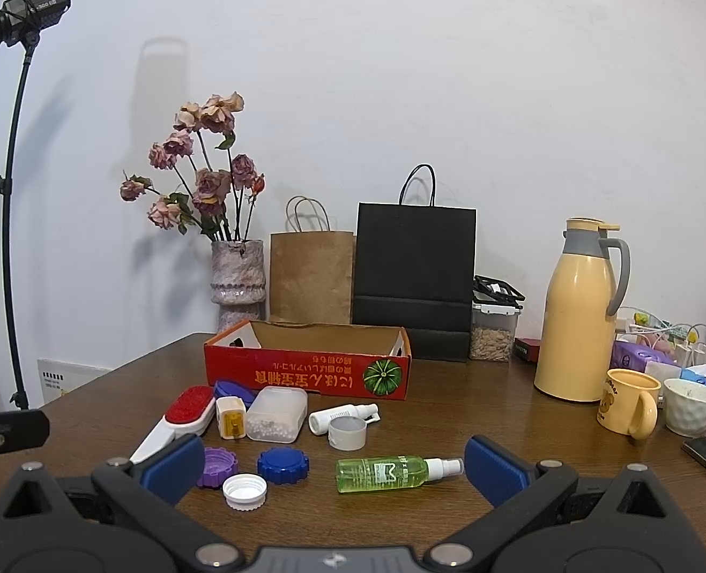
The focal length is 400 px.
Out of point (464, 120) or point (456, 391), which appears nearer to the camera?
point (456, 391)

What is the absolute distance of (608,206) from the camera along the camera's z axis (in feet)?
2.897

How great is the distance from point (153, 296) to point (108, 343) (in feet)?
0.846

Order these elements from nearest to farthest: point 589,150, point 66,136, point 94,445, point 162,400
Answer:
point 94,445
point 162,400
point 589,150
point 66,136

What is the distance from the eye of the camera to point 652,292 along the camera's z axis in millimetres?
883

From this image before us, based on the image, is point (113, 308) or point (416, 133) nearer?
point (416, 133)

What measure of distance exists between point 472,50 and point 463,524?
3.452 ft

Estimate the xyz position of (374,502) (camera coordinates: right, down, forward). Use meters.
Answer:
(0.022, 0.204, 0.340)

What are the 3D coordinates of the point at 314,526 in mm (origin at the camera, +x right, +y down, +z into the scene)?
(-32, 206, 297)

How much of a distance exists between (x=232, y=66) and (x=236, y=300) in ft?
2.210

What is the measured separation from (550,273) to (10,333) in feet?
4.640

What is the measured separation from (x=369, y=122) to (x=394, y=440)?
772mm

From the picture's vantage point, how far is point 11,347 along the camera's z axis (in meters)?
0.759

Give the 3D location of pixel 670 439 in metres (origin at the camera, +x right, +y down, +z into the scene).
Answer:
(0.503, 0.213, 0.440)

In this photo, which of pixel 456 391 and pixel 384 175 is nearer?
pixel 456 391

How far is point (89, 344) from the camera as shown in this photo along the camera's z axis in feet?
3.683

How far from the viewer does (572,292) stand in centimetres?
60.8

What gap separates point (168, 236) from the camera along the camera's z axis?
1.046 m

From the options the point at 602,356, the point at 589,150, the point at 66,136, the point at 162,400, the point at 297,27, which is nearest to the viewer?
the point at 162,400

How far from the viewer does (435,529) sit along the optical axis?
29.6cm

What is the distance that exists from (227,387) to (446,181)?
0.703 metres

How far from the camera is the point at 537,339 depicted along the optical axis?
2.991ft

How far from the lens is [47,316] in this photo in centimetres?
114.2
